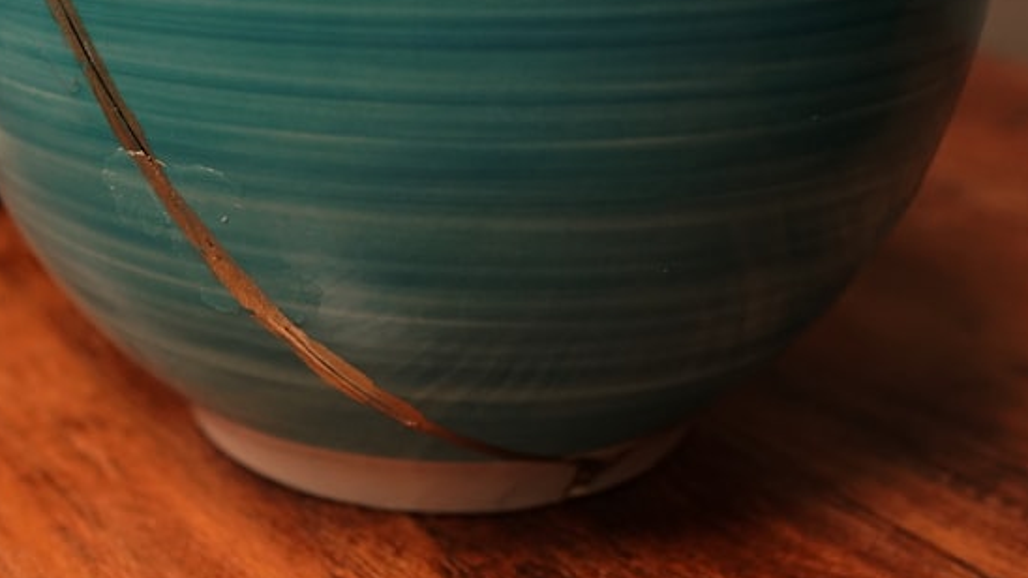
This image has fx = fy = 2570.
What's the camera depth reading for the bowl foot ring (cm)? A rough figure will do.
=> ~38 centimetres
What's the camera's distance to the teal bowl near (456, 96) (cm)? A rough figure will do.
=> ~32 centimetres
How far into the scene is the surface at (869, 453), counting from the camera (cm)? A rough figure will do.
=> ~41 centimetres
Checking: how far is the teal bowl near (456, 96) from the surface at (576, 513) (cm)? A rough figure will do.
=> ~9 centimetres
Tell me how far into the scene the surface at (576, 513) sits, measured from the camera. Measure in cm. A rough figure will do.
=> ~39 centimetres
